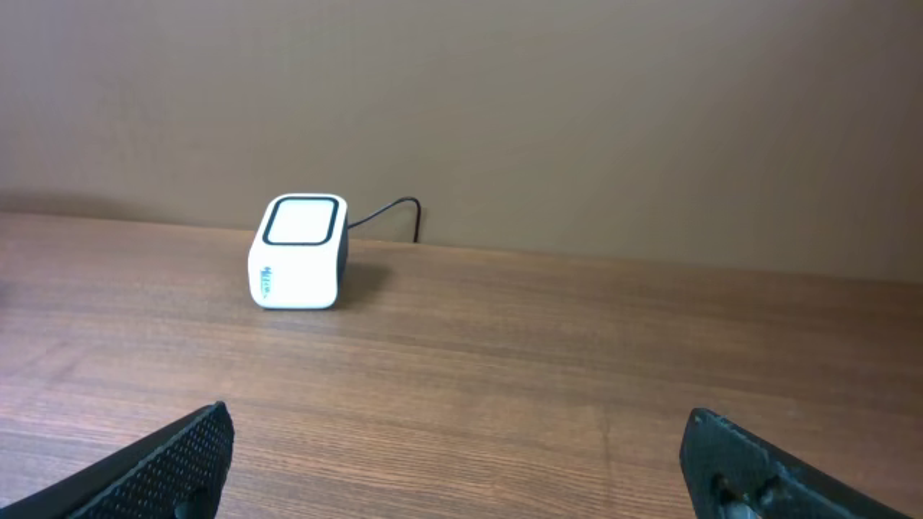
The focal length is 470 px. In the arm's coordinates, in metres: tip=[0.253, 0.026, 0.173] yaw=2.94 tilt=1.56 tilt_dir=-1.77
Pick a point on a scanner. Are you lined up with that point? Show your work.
Scanner: pixel (297, 251)
Spot straight below the gripper: below the image
Gap right in the image ≈ -0.158 m
Gap up in the image ≈ 0.358 m
Image right, in the arm's axes = (cos(yaw), sin(yaw)) = (cos(2.94), sin(2.94)) = (-0.980, 0.200)
Image up, in the arm's axes = (-sin(yaw), cos(yaw)) = (-0.200, -0.980)
Move = gap right * image right + gap up * image up = -0.158 * (-0.980, 0.200) + 0.358 * (-0.200, -0.980) = (0.083, -0.382) m
New position = tip + move = (0.253, 0.026) + (0.083, -0.382) = (0.336, -0.356) m
Length of the move = sqrt(0.083^2 + (-0.382)^2) = 0.391 m
Lined up (within 0.02 m)? 0.391 >= 0.02, so no
